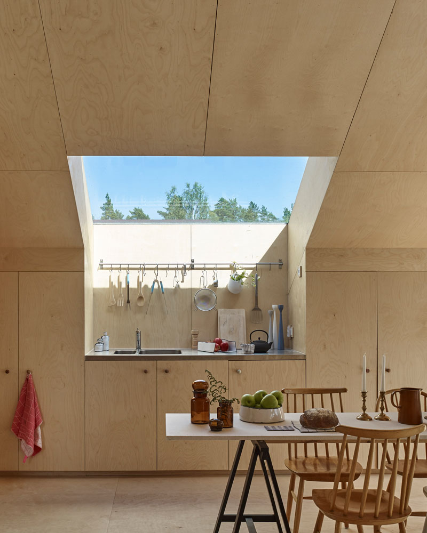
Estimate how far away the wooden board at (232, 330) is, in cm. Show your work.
Edges: (237, 308), (237, 348)
True size ~ 35.8 cm
Size in the image = 348 - 308 = 40 px
Focal length ~ 530 px
Depth = focal length * true size / size in the image = 530 * 35.8 / 40 = 474.4 cm
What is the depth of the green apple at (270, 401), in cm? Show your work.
Edges: (259, 404), (280, 405)
True size ~ 10.9 cm
Size in the image = sqrt((280 - 259)**2 + (405 - 404)**2) = 21 px
Depth = focal length * true size / size in the image = 530 * 10.9 / 21 = 275.1 cm
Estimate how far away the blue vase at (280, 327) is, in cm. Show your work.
Edges: (280, 304), (280, 350)
True size ~ 40.5 cm
Size in the image = 350 - 304 = 46 px
Depth = focal length * true size / size in the image = 530 * 40.5 / 46 = 466.6 cm
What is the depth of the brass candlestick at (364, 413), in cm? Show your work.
Edges: (364, 391), (364, 421)
True size ~ 16.2 cm
Size in the image = 421 - 391 = 30 px
Depth = focal length * true size / size in the image = 530 * 16.2 / 30 = 286.2 cm
